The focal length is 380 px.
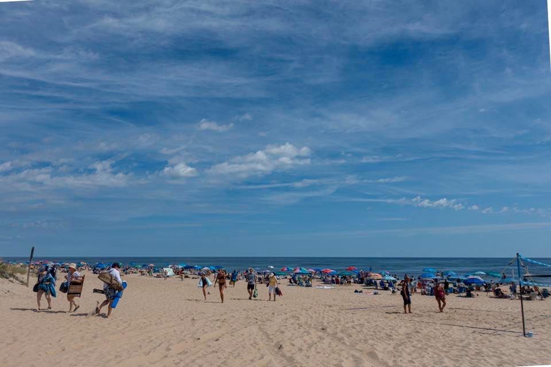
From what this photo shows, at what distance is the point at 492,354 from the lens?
701cm

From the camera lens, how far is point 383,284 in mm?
27609

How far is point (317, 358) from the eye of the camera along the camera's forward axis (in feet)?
20.2

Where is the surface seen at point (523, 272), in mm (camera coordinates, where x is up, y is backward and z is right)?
(-10482, -45344, 29274)

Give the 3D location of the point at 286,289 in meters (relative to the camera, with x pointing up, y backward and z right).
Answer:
(-6.98, -25.14, 0.73)

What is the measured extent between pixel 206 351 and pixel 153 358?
87cm

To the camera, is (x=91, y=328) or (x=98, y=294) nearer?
(x=91, y=328)

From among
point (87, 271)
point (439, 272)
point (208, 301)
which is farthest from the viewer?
point (87, 271)

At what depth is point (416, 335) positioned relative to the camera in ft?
28.4

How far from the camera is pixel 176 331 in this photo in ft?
25.6

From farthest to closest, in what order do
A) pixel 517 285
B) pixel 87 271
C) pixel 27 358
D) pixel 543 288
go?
pixel 87 271 > pixel 517 285 > pixel 543 288 > pixel 27 358

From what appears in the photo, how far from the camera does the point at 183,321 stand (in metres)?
9.05

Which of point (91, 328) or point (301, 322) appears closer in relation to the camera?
point (91, 328)

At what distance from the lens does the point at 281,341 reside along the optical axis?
7172 mm

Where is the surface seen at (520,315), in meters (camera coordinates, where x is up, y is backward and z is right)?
(-4.40, -12.77, 8.17)

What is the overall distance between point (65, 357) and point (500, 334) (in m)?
9.24

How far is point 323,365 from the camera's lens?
5.77m

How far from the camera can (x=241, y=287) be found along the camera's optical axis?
25219 millimetres

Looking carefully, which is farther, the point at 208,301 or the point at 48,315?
the point at 208,301

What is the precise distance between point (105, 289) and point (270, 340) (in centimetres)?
437

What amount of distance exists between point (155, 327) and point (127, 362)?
8.67 ft

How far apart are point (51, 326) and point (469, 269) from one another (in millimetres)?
78090

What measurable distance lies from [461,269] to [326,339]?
73760 mm
